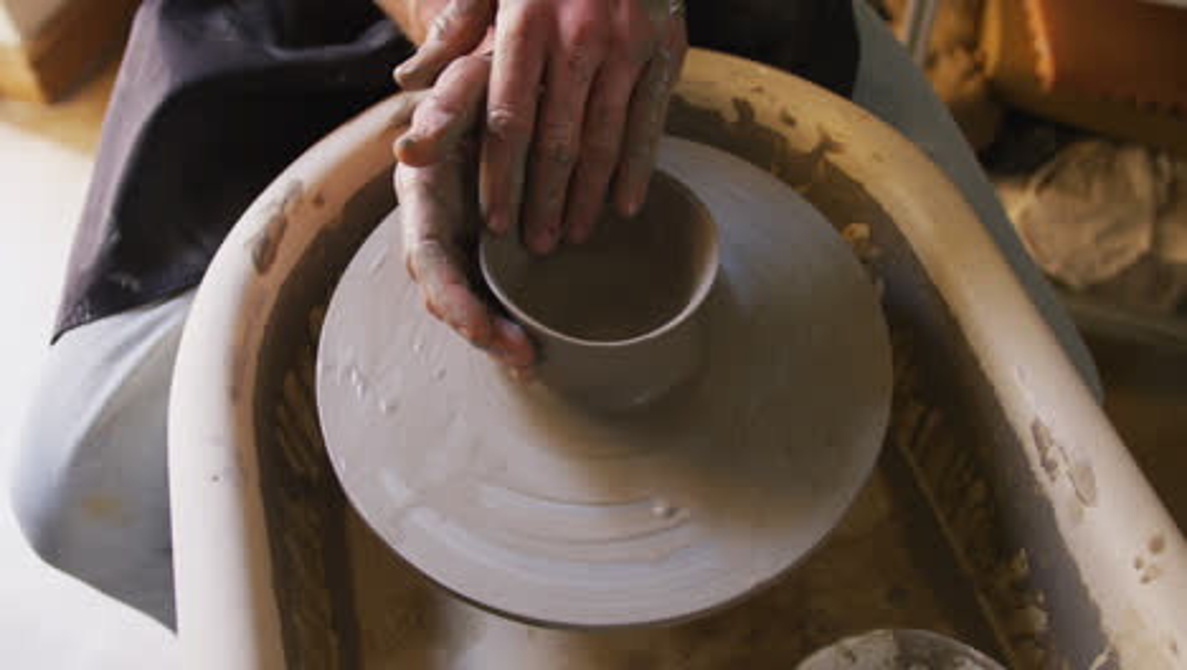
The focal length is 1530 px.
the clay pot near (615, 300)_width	10 centimetres.
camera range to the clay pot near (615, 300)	79 centimetres.
